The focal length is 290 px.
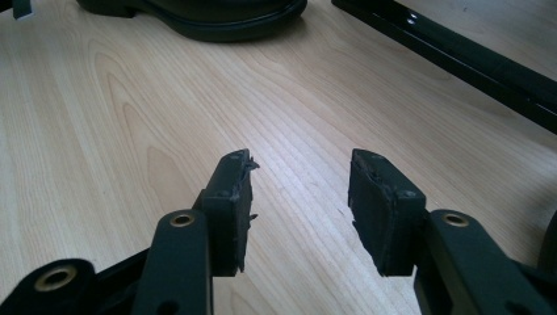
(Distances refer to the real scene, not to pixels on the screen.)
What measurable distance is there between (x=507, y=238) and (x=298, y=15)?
232 millimetres

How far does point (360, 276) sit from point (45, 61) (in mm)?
362

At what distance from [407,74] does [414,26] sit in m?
0.048

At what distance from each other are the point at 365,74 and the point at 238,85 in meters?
0.108

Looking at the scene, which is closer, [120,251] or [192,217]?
[192,217]

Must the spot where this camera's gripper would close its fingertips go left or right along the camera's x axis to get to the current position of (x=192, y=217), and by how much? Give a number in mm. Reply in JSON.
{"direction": "left", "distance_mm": 30}

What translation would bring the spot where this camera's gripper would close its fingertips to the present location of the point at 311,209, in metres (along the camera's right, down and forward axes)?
(0.013, 0.027, 0.071)

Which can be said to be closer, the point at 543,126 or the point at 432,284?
the point at 432,284

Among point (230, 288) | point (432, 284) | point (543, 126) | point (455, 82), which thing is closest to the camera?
point (432, 284)

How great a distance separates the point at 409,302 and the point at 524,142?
0.136 m

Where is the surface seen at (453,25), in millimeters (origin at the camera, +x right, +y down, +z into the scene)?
(158, -119, 255)

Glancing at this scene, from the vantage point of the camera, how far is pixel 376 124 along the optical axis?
211 mm

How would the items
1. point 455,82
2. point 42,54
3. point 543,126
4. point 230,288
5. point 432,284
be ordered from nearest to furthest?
point 432,284, point 230,288, point 543,126, point 455,82, point 42,54

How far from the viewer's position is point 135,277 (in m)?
0.065

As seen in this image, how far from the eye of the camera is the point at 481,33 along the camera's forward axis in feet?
0.809

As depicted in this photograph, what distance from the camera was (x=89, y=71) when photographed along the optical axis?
0.280 m

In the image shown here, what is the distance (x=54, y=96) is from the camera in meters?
0.267

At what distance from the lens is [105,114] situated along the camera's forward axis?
24.7 centimetres

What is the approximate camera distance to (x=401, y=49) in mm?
248

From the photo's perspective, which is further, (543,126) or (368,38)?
(368,38)

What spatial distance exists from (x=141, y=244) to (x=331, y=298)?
12.3 centimetres

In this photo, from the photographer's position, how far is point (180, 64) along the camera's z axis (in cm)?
26.9

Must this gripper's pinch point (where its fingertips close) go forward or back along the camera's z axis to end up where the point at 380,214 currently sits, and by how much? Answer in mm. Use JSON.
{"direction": "back", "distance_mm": 33}

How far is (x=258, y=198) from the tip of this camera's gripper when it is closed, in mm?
85

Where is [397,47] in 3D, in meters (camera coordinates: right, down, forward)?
(0.105, -0.096, 0.249)

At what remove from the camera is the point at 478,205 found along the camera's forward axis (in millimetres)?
173

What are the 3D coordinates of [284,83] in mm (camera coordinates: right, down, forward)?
(6, -63, 242)
